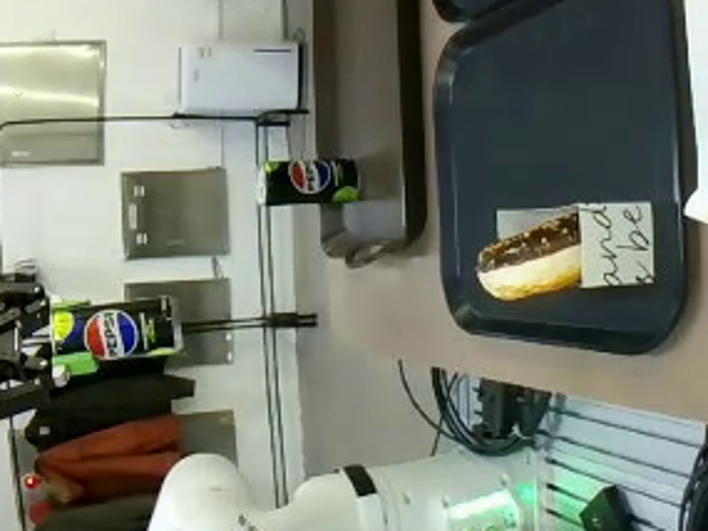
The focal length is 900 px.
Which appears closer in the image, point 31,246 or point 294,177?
point 294,177

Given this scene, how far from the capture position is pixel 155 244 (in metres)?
4.727

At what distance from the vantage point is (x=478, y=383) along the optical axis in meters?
1.053

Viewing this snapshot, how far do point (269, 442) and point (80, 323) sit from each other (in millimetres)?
4439

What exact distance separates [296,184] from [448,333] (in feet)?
0.903

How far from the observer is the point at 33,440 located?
4.565 metres

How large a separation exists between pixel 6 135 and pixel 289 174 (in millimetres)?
3613

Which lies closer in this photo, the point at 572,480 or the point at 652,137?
the point at 652,137

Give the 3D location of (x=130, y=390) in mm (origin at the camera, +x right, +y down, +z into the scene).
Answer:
(-1230, 668, 4781)

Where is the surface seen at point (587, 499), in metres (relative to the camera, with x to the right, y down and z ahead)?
(0.240, 0.245, 0.892)

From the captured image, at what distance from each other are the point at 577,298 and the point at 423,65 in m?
0.342

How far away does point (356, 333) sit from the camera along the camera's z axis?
1.089 meters

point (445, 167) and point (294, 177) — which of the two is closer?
point (445, 167)

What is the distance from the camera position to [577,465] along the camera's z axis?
909mm

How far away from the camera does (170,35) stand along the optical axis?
4465 millimetres

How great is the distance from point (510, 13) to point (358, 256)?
0.406 metres

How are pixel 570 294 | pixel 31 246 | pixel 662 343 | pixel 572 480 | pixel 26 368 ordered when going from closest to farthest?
pixel 662 343
pixel 570 294
pixel 26 368
pixel 572 480
pixel 31 246

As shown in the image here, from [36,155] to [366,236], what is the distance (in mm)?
3680

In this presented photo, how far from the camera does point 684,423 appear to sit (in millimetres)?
747

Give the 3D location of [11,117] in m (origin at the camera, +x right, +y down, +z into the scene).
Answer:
(-1.698, -0.724, 4.181)

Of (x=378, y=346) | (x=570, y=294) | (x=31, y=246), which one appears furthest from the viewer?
(x=31, y=246)

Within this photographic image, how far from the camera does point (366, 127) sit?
40.34 inches

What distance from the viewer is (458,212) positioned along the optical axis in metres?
0.809
